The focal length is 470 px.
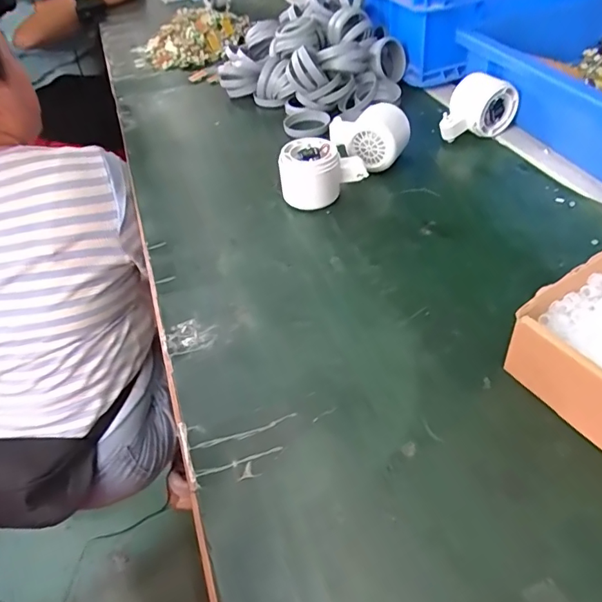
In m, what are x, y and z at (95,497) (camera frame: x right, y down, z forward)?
(-0.326, 0.312, 0.751)

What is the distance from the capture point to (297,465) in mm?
288

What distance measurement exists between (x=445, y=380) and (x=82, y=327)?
0.550m

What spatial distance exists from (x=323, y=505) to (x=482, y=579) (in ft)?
0.288

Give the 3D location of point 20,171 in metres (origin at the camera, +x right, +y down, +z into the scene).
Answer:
(-0.368, -0.171, 0.623)

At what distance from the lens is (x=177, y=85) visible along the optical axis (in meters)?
0.744

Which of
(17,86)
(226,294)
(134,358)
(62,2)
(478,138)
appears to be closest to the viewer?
(226,294)

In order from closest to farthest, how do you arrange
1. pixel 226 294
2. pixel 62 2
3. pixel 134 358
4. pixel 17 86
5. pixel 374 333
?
1. pixel 374 333
2. pixel 226 294
3. pixel 17 86
4. pixel 134 358
5. pixel 62 2

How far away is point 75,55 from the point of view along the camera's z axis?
1.178m

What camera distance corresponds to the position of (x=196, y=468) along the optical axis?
286mm

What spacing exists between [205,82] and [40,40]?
0.609 m

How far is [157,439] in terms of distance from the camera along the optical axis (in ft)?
2.612

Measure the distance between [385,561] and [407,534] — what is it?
0.019 metres

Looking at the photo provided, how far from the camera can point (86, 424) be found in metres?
0.707

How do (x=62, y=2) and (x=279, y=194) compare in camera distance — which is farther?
(x=62, y=2)

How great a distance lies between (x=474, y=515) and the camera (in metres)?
0.260

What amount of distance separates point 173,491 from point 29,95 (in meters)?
0.787

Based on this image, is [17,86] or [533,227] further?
[17,86]

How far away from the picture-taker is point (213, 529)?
0.848ft

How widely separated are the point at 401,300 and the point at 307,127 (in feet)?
1.052

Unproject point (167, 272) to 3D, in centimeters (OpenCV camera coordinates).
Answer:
(-12.1, -2.6, 42.8)

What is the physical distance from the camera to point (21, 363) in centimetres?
65.9

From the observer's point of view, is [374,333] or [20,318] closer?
[374,333]
